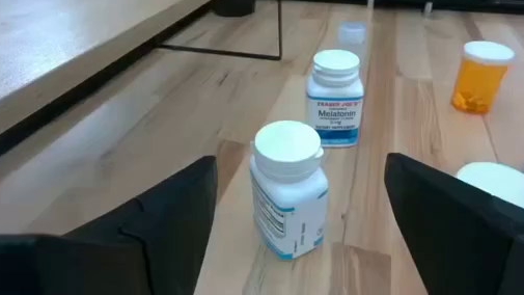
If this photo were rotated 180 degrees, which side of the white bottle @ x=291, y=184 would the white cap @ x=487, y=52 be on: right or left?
left
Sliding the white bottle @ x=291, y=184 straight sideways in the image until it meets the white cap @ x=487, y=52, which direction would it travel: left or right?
right
